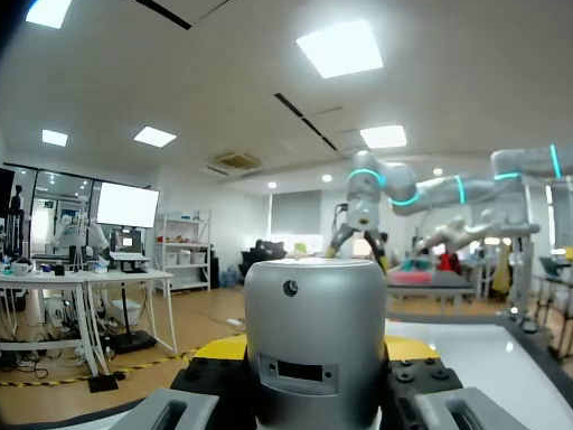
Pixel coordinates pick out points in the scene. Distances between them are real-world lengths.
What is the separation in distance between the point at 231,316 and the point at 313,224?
3.156m

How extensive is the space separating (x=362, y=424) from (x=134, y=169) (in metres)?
5.943

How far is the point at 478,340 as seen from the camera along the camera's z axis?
1.262 feet

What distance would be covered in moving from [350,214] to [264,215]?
19.698 feet

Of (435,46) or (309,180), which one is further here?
(309,180)

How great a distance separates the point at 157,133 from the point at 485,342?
4.051m

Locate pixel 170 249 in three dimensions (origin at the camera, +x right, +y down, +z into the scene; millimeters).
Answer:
(-2439, 653, 4507)

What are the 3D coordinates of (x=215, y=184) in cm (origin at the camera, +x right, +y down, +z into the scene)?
(-173.3, -75.8, 556.6)

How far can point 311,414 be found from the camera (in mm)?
60

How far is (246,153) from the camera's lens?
416.3 centimetres

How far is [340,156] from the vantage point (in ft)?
13.487

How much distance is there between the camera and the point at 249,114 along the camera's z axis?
2.879m

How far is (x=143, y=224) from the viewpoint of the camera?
1959 millimetres

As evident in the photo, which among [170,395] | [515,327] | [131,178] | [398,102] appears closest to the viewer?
[170,395]

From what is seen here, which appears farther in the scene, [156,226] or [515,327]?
[156,226]

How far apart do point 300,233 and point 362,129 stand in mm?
3202

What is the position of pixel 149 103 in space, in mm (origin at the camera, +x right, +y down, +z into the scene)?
(-1770, -1417, 2395)

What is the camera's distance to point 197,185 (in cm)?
518.3

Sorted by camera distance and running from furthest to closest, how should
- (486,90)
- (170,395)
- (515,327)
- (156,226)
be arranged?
(156,226) > (486,90) > (515,327) > (170,395)

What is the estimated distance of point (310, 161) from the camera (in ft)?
14.616

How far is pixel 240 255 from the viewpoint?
19.505 feet

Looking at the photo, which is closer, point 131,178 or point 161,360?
point 161,360

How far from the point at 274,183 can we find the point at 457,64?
4.470 meters
